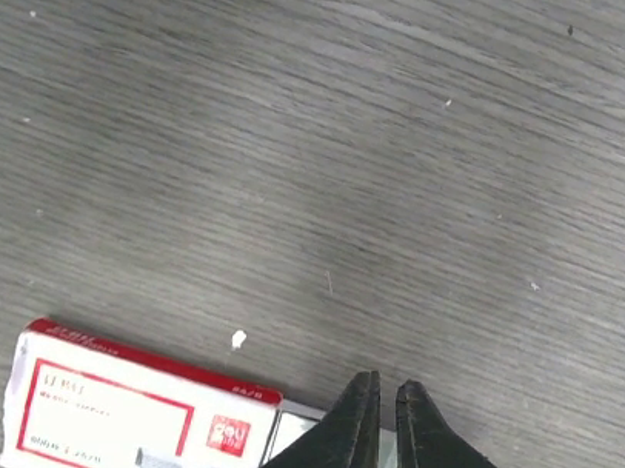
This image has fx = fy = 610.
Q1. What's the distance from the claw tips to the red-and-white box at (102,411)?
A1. 7.4 cm

